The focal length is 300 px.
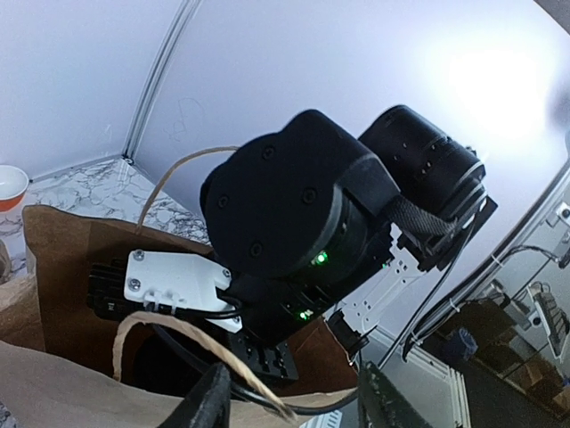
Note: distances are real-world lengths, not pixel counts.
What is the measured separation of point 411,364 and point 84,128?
42.48 inches

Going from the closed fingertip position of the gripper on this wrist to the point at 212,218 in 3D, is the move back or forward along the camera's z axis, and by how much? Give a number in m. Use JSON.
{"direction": "forward", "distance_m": 0.029}

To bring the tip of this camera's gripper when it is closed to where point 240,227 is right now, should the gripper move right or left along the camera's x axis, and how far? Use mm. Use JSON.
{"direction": "left", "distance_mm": 20}

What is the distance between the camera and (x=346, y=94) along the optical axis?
626mm

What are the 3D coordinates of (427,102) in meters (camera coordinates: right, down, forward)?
(0.300, -0.256, 0.577)

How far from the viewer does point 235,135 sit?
0.734 meters

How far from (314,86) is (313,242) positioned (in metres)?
0.623

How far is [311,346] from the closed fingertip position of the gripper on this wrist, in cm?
17.1

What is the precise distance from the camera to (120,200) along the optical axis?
2.148 ft

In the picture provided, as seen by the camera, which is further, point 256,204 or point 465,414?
point 465,414

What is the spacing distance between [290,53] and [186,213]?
47.5 centimetres

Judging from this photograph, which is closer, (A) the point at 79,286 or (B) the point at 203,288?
(B) the point at 203,288

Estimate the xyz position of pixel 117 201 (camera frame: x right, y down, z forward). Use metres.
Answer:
(-0.416, -0.043, 0.641)

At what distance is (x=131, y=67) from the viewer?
25.05 inches

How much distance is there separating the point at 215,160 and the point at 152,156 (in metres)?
0.226

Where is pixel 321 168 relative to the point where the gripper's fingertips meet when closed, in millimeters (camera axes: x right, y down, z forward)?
(10, -71, 13)

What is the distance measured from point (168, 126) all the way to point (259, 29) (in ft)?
1.202

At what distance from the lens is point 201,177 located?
0.793 meters

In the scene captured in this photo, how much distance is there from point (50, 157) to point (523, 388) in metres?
4.318

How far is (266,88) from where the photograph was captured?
26.42 inches

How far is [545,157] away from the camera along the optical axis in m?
0.520

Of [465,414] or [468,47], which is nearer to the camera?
[468,47]

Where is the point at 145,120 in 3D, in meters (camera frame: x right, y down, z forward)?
(-0.429, -0.293, 0.792)

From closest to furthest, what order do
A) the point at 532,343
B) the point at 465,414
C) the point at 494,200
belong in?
the point at 494,200 < the point at 465,414 < the point at 532,343

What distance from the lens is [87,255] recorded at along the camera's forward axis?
18.9 centimetres

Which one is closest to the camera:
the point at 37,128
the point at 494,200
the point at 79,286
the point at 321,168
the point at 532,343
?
the point at 321,168

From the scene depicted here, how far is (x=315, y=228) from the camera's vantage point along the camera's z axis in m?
0.102
